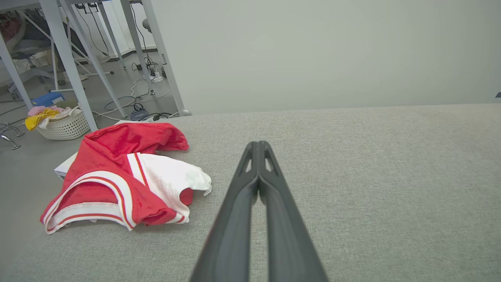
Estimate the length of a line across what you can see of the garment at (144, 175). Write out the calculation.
Real span ≈ 21.7 cm
Edge pixels: (64, 179), (206, 173)
Apparent span = √((206 − 64)² + (179 − 173)²) = 142 px
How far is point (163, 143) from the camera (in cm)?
32.8
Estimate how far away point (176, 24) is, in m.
0.564
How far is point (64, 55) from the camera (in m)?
0.780
